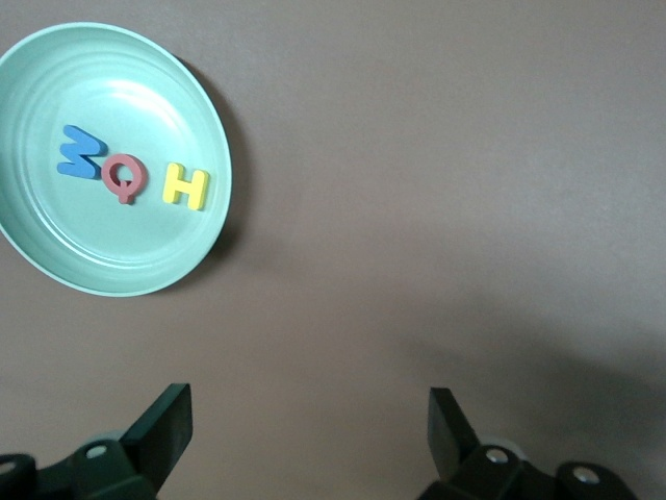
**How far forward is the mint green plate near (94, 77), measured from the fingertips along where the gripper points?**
0.159 m

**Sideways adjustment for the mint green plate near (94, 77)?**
0.176 m to the left

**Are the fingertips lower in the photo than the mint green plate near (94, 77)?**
yes

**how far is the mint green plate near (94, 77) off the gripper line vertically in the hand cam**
0.184 m up

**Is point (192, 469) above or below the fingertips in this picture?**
below

